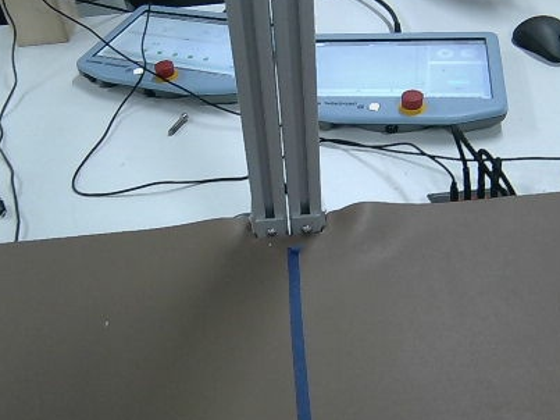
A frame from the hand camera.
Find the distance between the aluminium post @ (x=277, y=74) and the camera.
The z-distance from the camera to the aluminium post @ (x=277, y=74) is 48.7 centimetres.
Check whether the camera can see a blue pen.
No
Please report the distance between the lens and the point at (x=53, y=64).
From the lens, the point at (x=53, y=64) is about 109.1 centimetres away.
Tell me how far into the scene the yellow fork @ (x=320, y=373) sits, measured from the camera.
I don't see any yellow fork in this image.
